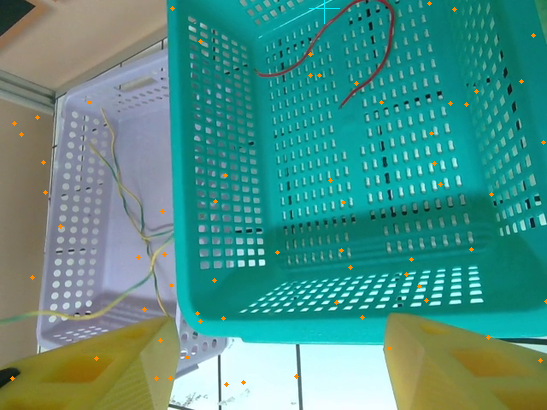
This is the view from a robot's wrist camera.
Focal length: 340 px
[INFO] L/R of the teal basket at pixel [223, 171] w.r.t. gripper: left
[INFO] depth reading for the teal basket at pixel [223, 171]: 0.323 meters
